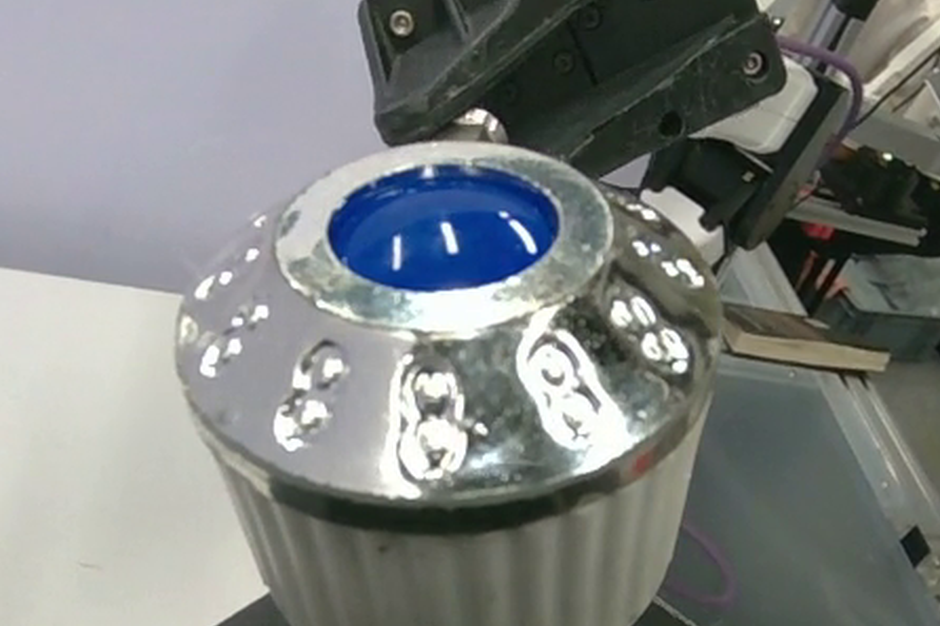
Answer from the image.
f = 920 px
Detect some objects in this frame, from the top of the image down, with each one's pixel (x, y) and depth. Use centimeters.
1. blue plastic part: [422, 228]; 7.6 cm
2. book: [789, 338]; 107.7 cm

